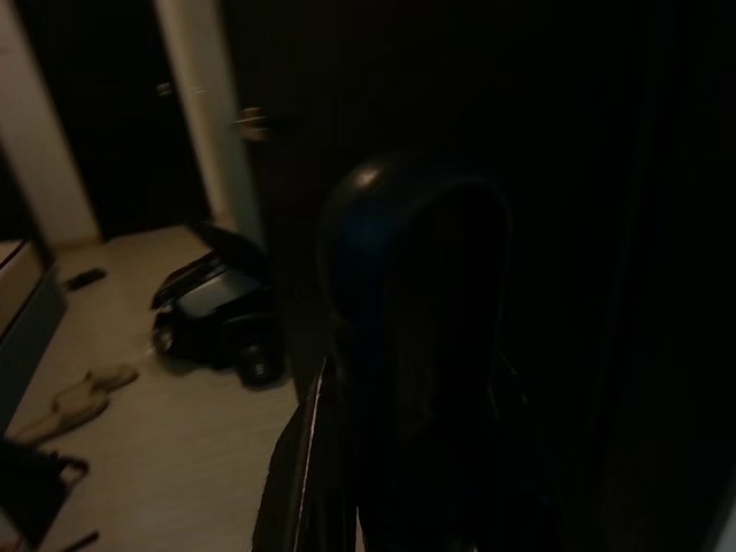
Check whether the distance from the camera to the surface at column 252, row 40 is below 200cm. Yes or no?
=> Yes
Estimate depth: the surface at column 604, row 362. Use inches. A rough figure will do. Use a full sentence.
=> The estimated depth of the surface at column 604, row 362 from the camera is 21in.
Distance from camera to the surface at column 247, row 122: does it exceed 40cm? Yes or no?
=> Yes
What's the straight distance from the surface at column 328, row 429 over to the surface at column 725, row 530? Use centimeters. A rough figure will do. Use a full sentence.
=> Between the surface at column 328, row 429 and the surface at column 725, row 530, the distance is 58cm.
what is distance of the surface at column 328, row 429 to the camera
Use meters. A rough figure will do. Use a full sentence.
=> The camera is separated from the surface at column 328, row 429 by 0.08m.
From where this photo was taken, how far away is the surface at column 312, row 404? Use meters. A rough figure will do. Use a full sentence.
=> In camera coordinates, the surface at column 312, row 404 has a depth of 0.08m.
